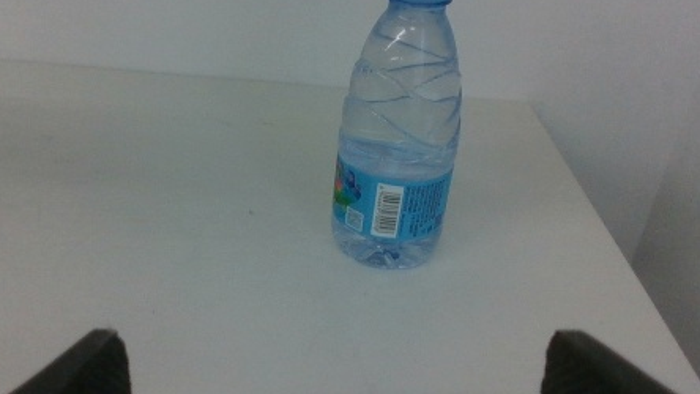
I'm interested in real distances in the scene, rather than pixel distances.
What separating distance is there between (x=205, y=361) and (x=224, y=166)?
7.39 inches

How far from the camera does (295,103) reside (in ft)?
1.983

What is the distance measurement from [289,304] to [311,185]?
0.415ft

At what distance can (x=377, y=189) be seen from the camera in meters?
0.389

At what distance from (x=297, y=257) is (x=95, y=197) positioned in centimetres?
13.6

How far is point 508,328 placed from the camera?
0.388 meters

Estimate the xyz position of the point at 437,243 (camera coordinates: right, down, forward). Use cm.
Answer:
(5.2, 2.8, 43.0)

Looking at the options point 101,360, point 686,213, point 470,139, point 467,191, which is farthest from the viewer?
point 686,213

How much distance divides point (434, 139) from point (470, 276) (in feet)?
0.301

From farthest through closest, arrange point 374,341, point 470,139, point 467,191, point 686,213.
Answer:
point 686,213
point 470,139
point 467,191
point 374,341

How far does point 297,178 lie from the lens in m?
0.494

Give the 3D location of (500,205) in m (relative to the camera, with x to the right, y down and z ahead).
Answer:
(0.103, 0.006, 0.498)

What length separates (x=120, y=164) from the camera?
47.8cm

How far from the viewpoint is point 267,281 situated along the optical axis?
394mm

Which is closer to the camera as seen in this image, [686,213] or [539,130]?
[539,130]

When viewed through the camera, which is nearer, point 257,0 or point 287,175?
point 287,175

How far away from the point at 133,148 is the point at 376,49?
0.710 feet

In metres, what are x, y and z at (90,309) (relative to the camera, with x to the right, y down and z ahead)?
(-0.132, 0.057, 0.357)

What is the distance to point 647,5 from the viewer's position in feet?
2.032

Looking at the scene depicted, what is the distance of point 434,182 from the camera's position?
393 millimetres

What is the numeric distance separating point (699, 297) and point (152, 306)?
1.587ft

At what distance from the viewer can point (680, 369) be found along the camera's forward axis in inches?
14.75

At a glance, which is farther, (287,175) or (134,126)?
(134,126)
